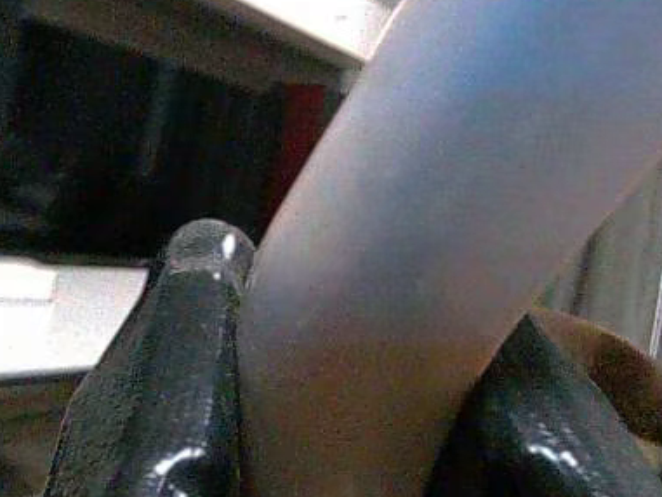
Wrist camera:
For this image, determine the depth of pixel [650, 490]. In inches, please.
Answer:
2.3 inches
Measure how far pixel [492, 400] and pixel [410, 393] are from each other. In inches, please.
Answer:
0.3 inches
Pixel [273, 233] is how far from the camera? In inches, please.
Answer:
2.7 inches
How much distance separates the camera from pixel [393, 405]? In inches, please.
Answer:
2.5 inches
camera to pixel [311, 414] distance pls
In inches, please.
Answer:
2.6 inches
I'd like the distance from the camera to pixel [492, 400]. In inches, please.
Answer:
2.5 inches
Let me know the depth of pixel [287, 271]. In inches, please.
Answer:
2.5 inches
